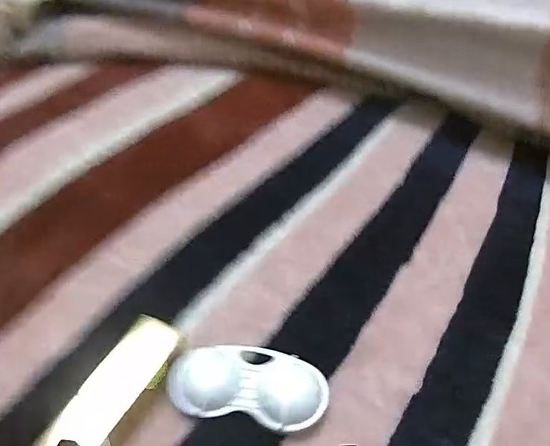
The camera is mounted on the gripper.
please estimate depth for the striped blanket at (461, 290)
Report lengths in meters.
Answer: 0.222
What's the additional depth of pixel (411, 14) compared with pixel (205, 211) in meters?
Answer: 0.074
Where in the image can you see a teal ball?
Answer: no teal ball visible
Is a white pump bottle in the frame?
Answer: no
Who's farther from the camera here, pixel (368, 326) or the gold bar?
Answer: pixel (368, 326)
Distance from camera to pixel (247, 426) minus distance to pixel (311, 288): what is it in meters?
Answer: -0.056
